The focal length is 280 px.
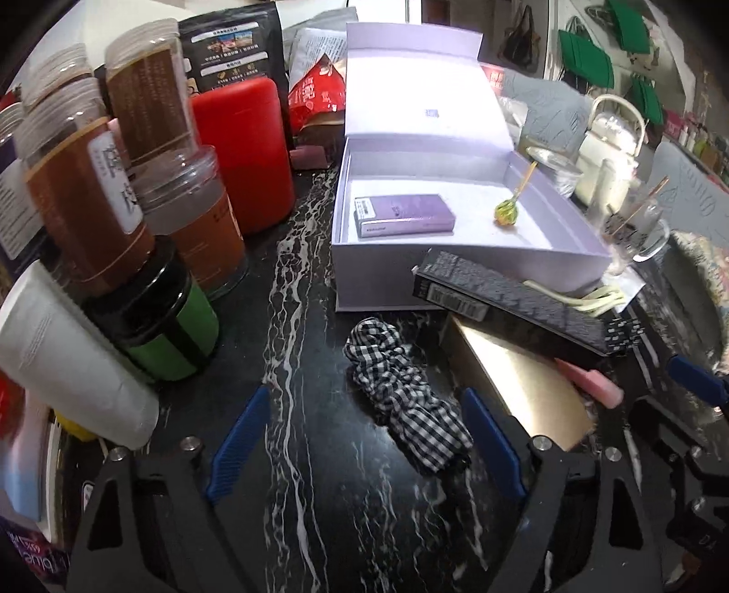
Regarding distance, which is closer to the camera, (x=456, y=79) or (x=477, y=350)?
(x=477, y=350)

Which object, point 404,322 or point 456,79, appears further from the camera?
point 456,79

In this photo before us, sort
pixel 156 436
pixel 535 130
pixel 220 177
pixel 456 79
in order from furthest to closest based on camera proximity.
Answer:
pixel 535 130 > pixel 456 79 > pixel 220 177 > pixel 156 436

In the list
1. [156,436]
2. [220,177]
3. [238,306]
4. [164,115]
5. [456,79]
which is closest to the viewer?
[164,115]

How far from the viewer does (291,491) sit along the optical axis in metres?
0.124

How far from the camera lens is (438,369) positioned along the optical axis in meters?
0.169

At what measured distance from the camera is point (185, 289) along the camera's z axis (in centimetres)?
14.3

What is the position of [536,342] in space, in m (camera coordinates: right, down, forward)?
(0.091, 0.018, 0.127)

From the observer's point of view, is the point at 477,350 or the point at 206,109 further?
the point at 206,109

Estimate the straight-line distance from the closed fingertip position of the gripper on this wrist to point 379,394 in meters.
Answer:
0.015

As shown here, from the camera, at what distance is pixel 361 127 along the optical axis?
0.290 metres

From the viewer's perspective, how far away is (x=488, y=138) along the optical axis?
28.8 cm

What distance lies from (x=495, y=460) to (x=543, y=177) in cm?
30.0

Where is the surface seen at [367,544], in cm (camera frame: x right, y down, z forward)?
(0.2, 12.0, 10.5)

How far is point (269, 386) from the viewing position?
0.164m

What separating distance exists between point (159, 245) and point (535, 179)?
364 mm

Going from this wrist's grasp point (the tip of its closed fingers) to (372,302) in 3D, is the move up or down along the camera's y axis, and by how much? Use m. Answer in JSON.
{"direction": "up", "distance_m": 0.039}

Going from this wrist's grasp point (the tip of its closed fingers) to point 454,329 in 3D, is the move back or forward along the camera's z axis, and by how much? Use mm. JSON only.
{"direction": "forward", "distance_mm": 20}

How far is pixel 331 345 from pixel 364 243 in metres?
0.070

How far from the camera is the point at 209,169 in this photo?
0.155 m

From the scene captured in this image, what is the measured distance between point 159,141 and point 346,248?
15.1cm

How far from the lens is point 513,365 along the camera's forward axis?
127 mm

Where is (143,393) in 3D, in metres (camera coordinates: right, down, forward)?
(-0.146, 0.056, 0.137)

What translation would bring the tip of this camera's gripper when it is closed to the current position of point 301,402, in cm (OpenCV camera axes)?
(-3.7, 2.1, 2.8)

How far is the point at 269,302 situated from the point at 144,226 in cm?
11.1

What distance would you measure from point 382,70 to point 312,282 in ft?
1.135

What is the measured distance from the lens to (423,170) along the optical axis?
323mm
